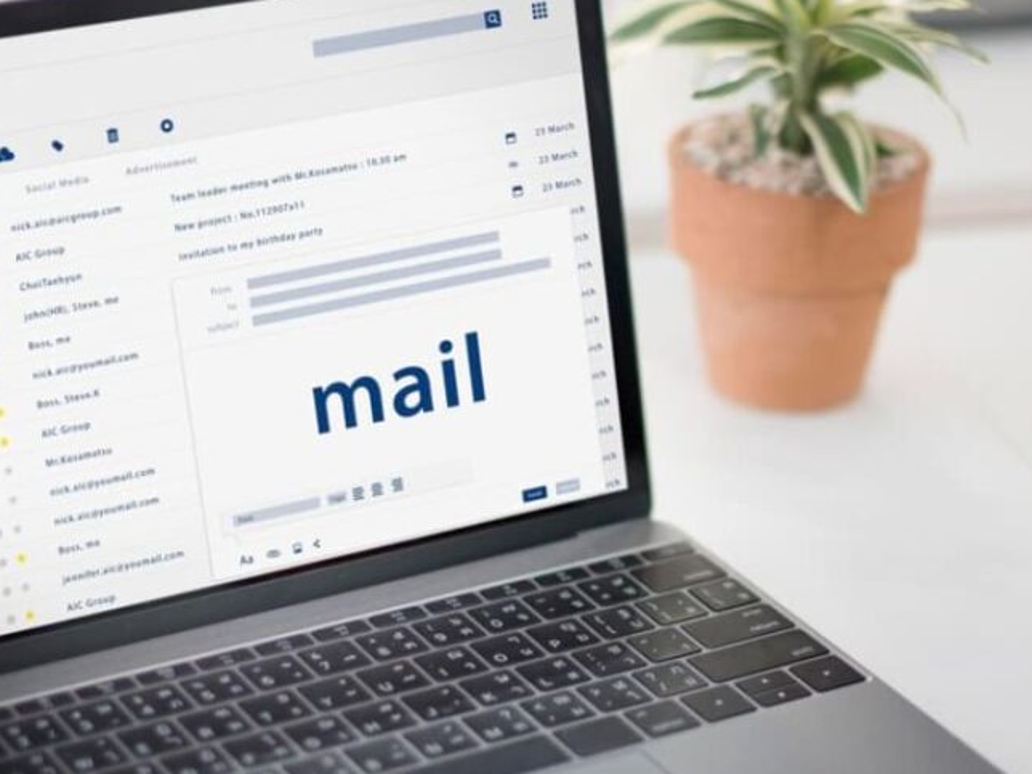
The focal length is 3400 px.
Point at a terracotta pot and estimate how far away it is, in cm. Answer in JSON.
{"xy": [789, 279], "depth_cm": 115.6}
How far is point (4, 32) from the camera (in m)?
0.963
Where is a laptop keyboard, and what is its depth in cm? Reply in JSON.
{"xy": [340, 725], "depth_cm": 95.7}
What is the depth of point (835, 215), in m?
1.139
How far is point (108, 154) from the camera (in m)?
0.982
